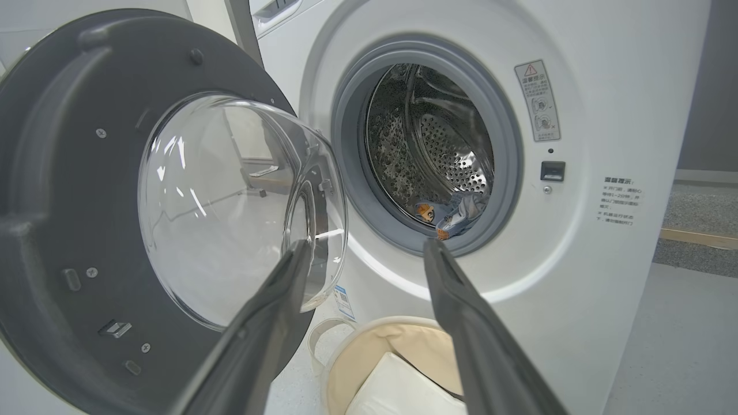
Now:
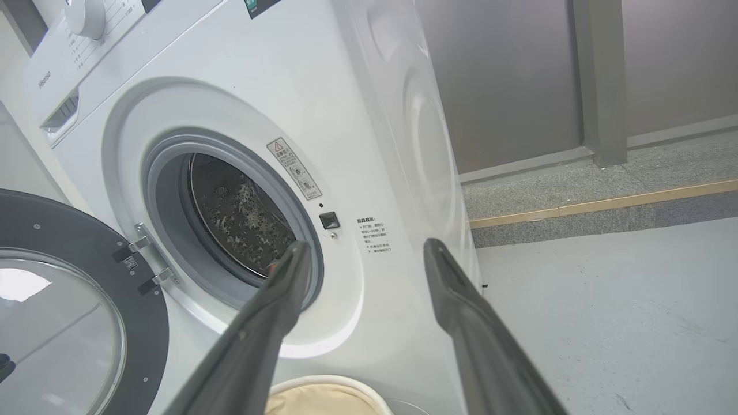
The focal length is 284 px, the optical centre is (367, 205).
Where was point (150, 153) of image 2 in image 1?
[363, 56]
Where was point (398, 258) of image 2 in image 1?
[637, 237]
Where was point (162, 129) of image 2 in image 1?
[390, 32]
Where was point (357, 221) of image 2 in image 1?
[605, 180]
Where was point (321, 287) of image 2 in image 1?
[494, 239]
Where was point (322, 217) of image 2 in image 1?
[544, 164]
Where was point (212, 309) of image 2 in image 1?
[355, 226]
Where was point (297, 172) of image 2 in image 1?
[541, 105]
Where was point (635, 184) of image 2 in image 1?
out of view
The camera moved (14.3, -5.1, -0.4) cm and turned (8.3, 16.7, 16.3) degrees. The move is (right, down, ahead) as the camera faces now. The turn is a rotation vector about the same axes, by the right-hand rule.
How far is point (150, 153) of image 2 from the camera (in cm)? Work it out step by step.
Match in image 1: (363, 56)
Lens distortion: small
Corrected for the turn = (363, 56) rotated by (-8.3, -16.7, -16.3) degrees = (244, 116)
Shift in x = 244 - 150 = 94 px
Pixels from centre = 244 - 367 = -123 px
Depth = (focal length × move right - pixels from centre × move ahead) / shift = (284 × 14.3 - (-123) × (-0.4)) / 94 = (4061.2 - 49.2) / 94 = 4012 / 94 = 42.7 cm
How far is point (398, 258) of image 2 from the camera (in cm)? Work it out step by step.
Match in image 1: (637, 237)
Lens distortion: too large to triangulate
Estimated depth ≈ 32.9 cm
